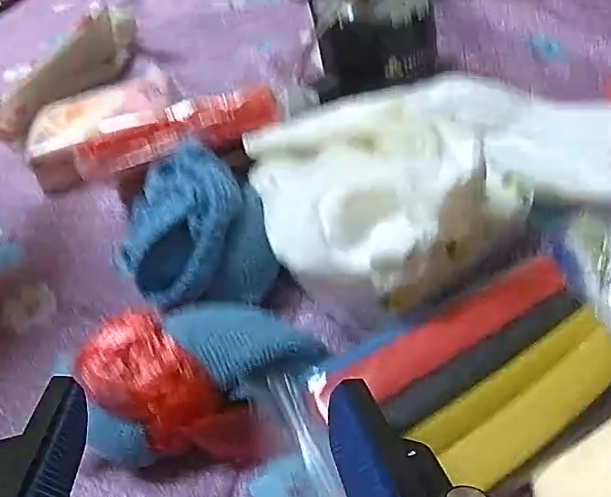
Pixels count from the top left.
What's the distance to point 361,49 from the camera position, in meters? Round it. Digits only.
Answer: 0.23
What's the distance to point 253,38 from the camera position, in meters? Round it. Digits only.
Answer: 0.34
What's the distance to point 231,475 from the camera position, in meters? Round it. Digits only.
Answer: 0.14
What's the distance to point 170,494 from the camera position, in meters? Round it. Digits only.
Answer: 0.14
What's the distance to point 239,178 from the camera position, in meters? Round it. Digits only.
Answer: 0.19
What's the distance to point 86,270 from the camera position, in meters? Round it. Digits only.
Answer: 0.21
